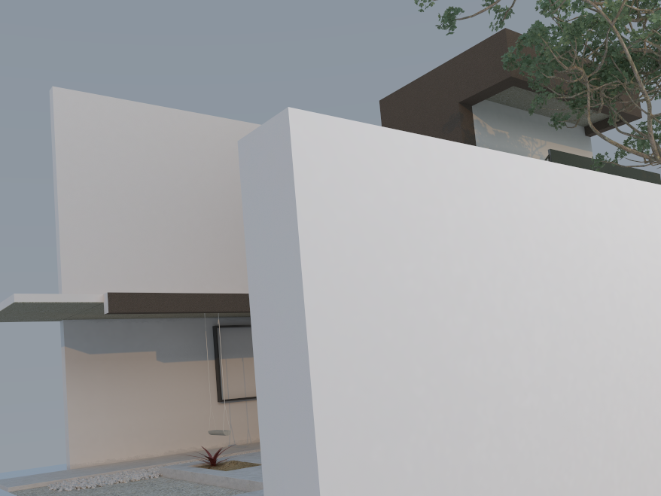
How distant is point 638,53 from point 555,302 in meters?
5.23

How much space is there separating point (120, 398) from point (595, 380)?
25.0 feet

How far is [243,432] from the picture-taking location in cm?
1108

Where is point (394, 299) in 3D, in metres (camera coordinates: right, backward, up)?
(0.32, -3.39, -0.27)

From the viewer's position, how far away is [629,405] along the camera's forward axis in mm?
4539

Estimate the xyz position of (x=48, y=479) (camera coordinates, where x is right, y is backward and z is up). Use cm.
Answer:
(-364, -824, -298)

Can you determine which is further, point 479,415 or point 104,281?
point 104,281

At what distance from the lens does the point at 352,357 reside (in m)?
3.15

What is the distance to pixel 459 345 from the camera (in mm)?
3622

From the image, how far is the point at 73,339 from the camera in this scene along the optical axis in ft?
31.9

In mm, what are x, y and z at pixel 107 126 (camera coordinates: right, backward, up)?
(-3577, -10790, 1933)

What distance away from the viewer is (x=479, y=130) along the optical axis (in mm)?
10815

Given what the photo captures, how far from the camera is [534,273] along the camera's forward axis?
4158 mm

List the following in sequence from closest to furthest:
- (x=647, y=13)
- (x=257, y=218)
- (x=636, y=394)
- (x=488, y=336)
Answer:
1. (x=257, y=218)
2. (x=488, y=336)
3. (x=636, y=394)
4. (x=647, y=13)

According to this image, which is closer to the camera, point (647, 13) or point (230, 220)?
point (647, 13)

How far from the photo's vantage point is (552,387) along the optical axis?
4.05 m

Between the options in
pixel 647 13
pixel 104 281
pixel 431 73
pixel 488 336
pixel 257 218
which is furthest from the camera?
pixel 431 73

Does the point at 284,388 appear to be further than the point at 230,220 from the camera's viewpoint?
No

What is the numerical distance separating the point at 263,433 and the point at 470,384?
117cm

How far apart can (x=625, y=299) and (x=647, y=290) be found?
329mm

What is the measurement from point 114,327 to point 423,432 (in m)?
7.81

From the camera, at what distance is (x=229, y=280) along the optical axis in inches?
455

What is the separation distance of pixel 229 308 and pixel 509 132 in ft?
18.2
